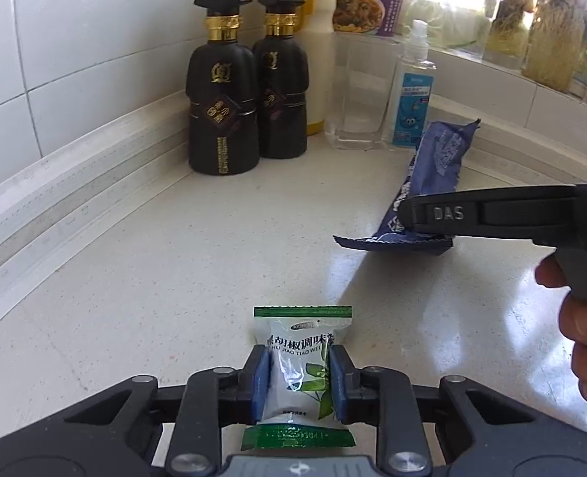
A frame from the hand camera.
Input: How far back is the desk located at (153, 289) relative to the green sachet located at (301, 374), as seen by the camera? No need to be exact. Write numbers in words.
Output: eight centimetres
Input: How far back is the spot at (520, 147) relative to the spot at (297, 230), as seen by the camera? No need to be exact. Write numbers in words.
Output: eight centimetres
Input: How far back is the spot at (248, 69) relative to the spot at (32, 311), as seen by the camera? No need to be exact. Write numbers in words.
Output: eight centimetres
